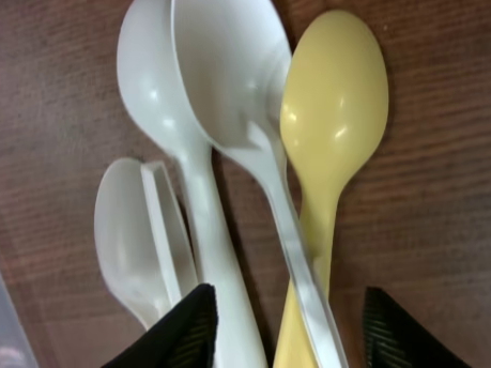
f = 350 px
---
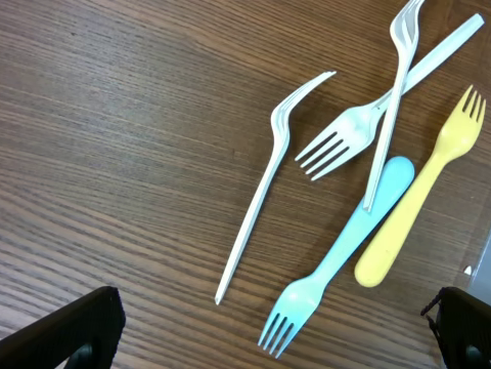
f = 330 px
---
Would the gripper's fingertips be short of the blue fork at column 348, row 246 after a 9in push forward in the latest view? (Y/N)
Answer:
N
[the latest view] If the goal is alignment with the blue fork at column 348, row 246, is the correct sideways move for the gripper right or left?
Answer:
right
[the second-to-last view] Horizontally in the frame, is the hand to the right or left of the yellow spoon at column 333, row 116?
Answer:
left
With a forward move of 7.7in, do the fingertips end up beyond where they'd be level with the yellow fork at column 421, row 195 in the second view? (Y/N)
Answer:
Y
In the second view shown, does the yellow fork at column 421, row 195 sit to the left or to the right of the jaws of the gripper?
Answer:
right
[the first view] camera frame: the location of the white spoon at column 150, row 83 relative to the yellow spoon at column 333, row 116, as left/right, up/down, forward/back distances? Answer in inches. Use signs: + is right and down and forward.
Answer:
-2.2, -0.4, +0.2
